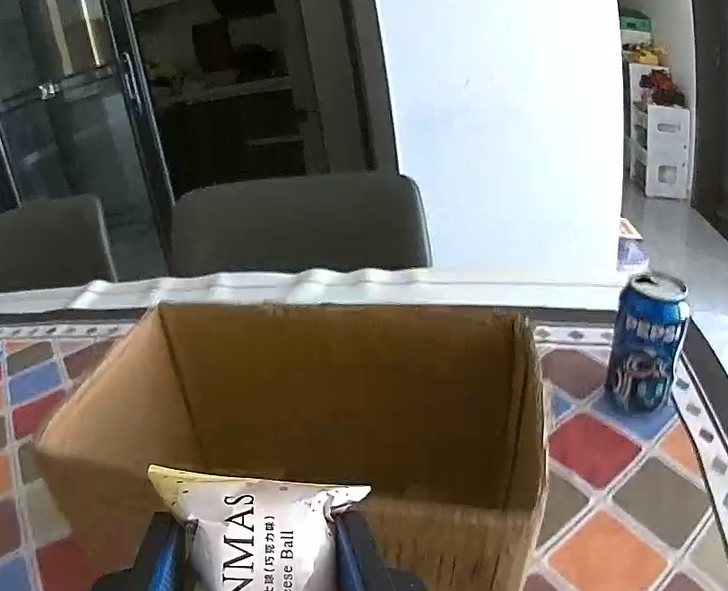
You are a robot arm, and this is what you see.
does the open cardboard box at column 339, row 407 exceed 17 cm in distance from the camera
yes
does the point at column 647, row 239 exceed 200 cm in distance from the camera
yes
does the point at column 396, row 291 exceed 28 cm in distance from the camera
yes
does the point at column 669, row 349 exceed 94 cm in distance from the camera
no
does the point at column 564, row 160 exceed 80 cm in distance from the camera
yes
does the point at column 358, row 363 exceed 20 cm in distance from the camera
yes
